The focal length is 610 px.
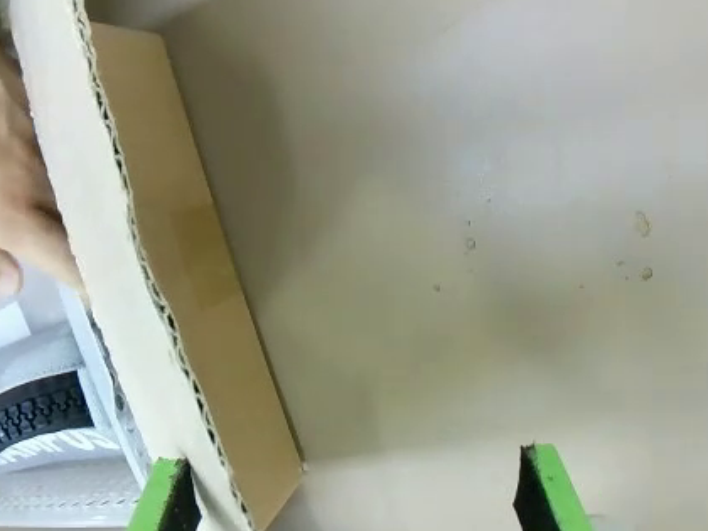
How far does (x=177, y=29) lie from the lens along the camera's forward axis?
0.289 m

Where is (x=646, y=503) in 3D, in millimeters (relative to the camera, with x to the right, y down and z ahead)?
(151, 119, 271)

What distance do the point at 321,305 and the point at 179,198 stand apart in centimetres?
8.6

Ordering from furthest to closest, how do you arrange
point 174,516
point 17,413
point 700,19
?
1. point 17,413
2. point 700,19
3. point 174,516

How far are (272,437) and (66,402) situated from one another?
104 mm

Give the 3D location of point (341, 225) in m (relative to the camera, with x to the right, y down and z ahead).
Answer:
(-0.006, -0.019, 0.287)

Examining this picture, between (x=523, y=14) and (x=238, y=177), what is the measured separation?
0.156 m

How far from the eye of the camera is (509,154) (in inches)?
10.18

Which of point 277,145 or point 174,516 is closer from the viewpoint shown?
point 174,516

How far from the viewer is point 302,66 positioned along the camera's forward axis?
27.6cm

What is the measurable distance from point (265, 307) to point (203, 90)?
11.5 cm

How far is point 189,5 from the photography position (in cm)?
28.5

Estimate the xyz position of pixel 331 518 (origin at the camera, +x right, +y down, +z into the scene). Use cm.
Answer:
(-1.2, 14.3, 32.5)

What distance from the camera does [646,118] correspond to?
23.8 cm

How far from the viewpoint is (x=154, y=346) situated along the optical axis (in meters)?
0.140

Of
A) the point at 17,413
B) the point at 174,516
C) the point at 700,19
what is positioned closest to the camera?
the point at 174,516

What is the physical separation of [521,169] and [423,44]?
70 mm

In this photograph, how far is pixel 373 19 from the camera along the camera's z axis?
0.263 meters

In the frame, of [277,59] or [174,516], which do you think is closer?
[174,516]

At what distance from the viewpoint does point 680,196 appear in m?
0.240

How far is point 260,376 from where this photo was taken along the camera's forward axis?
0.301m

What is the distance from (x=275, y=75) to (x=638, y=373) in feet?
0.726

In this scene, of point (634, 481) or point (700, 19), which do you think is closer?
point (700, 19)
